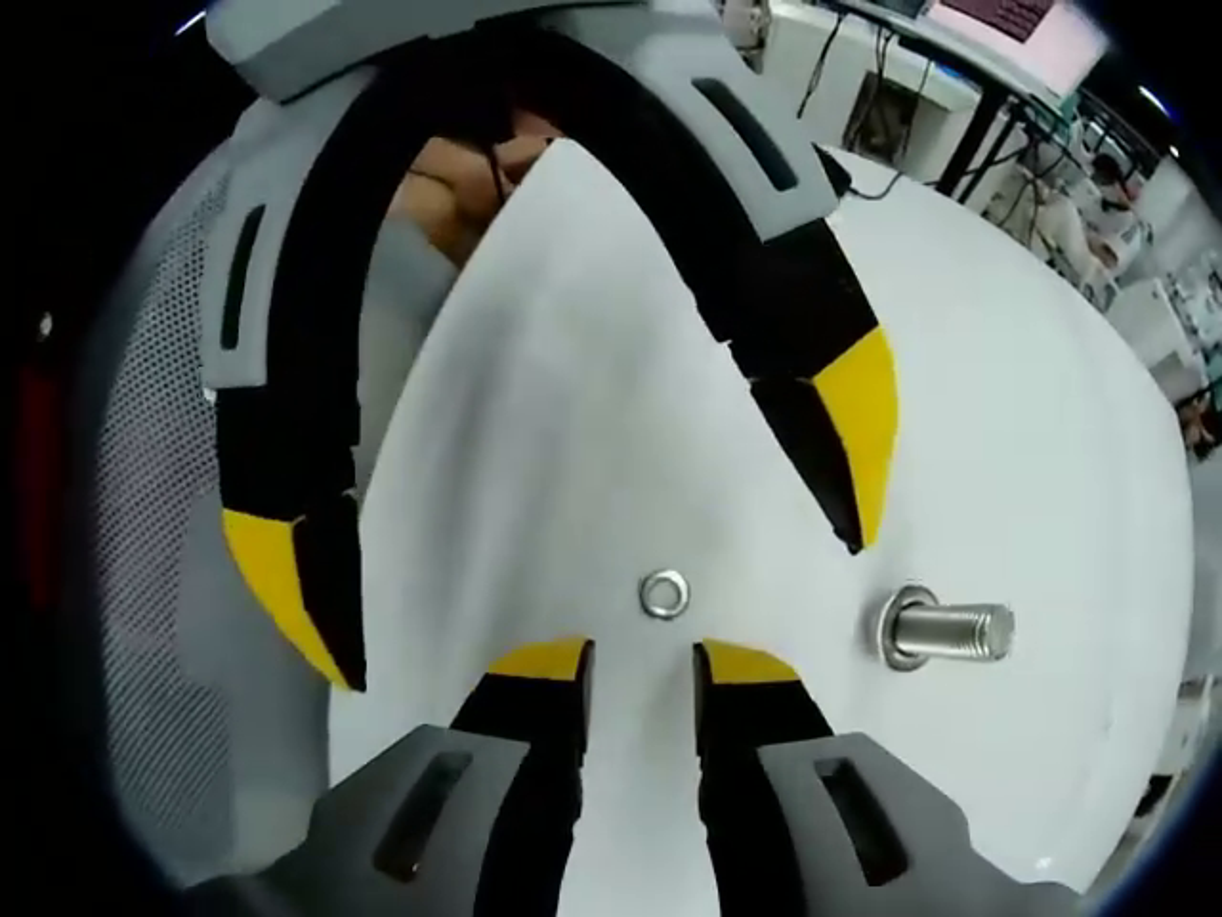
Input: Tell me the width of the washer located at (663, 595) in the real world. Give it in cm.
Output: Around 1.9 cm
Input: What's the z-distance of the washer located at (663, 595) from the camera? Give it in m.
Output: Around 0.145 m
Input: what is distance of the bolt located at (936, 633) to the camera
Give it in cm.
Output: Around 9.8 cm
